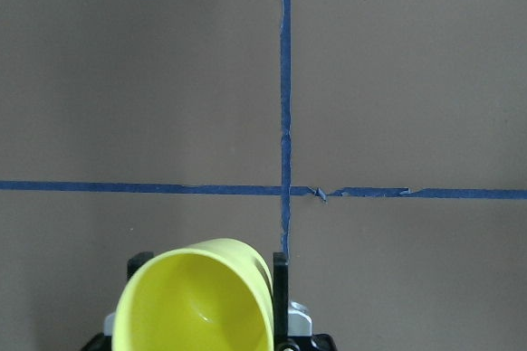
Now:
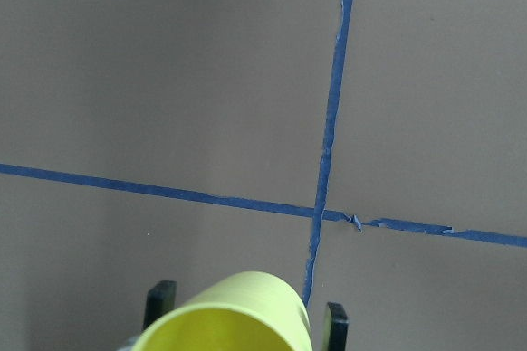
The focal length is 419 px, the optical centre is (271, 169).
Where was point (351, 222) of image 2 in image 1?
[316, 194]
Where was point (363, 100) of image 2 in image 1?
[312, 81]
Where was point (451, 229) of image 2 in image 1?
[408, 190]
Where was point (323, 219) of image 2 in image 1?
[291, 195]
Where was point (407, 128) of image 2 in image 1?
[356, 102]
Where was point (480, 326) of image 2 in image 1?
[446, 276]
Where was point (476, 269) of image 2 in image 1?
[436, 224]
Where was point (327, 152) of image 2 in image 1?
[286, 133]
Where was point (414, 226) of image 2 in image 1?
[374, 191]
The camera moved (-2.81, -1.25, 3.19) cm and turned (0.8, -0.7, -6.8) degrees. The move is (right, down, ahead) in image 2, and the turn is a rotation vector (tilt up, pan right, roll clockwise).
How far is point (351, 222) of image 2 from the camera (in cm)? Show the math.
Match in image 1: (316, 194)
Lens distortion: small
Corrected for the turn = (316, 194) rotated by (-0.8, 0.7, 6.8) degrees = (318, 205)
Shift in x = 318 - 351 = -33 px
Pixels from centre = 318 - 271 = 47 px
Depth = (focal length * move right - pixels from centre * move ahead) / shift = (419 * (-2.81) - 47 * 3.19) / (-33) = (-1177.39 - 149.93) / (-33) = -1327.32 / (-33) = 40.2 cm
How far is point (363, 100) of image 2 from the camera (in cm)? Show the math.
Match in image 1: (312, 81)
Lens distortion: small
Corrected for the turn = (312, 81) rotated by (-0.8, 0.7, 6.8) degrees = (327, 93)
Shift in x = 327 - 363 = -36 px
Pixels from centre = 327 - 271 = 56 px
Depth = (focal length * move right - pixels from centre * move ahead) / shift = (419 * (-2.81) - 56 * 3.19) / (-36) = (-1177.39 - 178.64) / (-36) = -1356.03 / (-36) = 37.7 cm
